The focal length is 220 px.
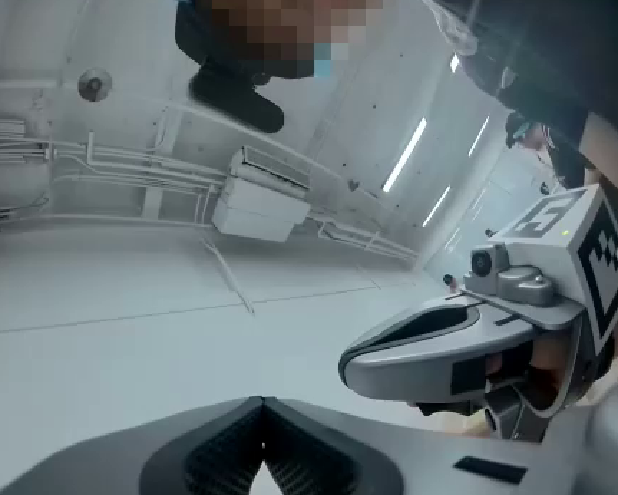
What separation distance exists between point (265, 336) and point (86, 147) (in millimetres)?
1843

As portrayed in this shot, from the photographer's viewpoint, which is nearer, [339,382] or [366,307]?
[339,382]

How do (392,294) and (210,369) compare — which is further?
(392,294)

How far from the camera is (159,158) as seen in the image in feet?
4.696

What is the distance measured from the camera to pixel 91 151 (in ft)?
3.284

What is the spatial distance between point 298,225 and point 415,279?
160.02 inches

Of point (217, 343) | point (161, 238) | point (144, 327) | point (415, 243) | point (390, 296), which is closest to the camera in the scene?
point (144, 327)

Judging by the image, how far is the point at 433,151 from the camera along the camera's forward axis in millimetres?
4807

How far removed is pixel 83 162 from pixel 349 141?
3071 millimetres

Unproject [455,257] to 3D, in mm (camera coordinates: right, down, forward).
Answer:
(4333, 152, 6097)

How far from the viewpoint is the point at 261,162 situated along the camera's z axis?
1.872 metres

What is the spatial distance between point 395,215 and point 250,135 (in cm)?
396.3

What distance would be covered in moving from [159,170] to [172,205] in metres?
0.454

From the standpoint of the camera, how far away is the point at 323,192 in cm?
344.1

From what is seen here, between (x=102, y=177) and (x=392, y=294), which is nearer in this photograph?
(x=102, y=177)

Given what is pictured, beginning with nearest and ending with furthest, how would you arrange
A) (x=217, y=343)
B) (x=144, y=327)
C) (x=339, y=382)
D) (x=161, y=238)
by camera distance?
1. (x=144, y=327)
2. (x=217, y=343)
3. (x=339, y=382)
4. (x=161, y=238)

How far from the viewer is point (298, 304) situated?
6.186 feet

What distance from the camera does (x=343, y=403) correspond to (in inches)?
45.86

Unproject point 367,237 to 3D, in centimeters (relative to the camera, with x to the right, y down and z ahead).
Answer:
(99.0, -18.0, 373.3)

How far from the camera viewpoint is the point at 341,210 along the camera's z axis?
3.960 meters

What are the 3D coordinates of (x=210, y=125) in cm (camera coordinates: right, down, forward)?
(-87.1, -119.6, 183.7)

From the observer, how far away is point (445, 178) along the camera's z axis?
576.2cm

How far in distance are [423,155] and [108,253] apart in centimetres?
563.1
